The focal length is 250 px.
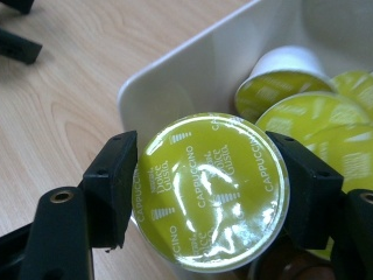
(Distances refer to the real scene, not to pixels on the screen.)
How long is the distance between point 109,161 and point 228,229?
4.1cm

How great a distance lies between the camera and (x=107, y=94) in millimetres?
236

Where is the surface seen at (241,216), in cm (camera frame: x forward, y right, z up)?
(7.8, 1.7, -2.3)

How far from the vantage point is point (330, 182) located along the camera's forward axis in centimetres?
7.0

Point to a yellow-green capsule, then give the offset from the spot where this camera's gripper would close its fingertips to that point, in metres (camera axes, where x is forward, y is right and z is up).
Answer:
(210, 189), offset (-0.030, 0.004, -0.010)

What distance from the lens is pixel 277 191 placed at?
0.257 ft

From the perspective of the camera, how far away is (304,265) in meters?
0.081

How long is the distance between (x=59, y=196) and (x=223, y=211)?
0.048 metres

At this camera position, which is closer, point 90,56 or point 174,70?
point 174,70

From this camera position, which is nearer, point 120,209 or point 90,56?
point 120,209

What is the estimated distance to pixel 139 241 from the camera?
0.170 meters

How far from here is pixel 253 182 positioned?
0.080 m

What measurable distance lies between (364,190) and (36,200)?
0.646 feet

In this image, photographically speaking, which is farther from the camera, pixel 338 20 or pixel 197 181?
pixel 338 20

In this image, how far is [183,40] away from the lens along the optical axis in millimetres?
278

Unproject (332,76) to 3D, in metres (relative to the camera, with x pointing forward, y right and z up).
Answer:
(0.160, 0.090, 0.039)

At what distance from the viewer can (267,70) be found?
0.439 feet

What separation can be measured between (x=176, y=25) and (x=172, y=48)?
41 mm
